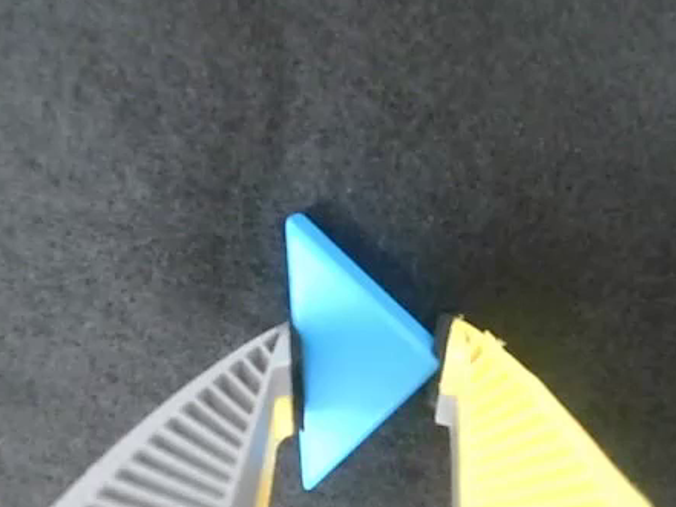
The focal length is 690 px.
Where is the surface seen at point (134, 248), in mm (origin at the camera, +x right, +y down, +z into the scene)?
(-38, -1, 131)

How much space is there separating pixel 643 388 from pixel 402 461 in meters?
0.045

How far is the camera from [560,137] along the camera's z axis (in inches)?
4.36

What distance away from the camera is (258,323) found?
0.129 m

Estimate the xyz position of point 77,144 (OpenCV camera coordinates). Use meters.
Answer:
(-0.047, -0.020, 0.128)

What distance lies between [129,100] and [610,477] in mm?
98

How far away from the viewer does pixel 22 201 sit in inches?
5.23

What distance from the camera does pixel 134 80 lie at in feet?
0.404

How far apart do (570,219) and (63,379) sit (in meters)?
0.101

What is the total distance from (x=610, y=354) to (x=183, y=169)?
8.2cm

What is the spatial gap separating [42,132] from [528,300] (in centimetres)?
9.2

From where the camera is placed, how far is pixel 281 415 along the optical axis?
110 millimetres

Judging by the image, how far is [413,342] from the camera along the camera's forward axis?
0.113m

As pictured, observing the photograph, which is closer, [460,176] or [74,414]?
[460,176]

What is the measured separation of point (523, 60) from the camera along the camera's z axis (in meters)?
0.109

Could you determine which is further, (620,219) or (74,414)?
(74,414)

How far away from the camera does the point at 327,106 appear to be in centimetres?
11.7

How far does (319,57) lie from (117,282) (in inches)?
2.23

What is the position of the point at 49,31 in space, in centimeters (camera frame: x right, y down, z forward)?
(-5.0, -3.9, 12.4)

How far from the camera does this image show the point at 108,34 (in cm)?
12.2
